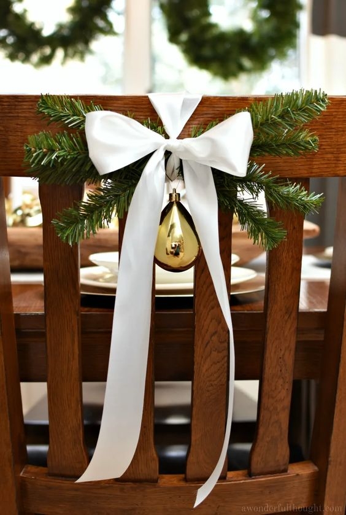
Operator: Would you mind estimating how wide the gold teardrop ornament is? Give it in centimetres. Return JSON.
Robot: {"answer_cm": 5.2}
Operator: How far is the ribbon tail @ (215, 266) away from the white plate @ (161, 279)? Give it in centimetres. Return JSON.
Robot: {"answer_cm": 33.9}
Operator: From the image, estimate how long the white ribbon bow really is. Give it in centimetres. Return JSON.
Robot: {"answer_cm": 48.4}
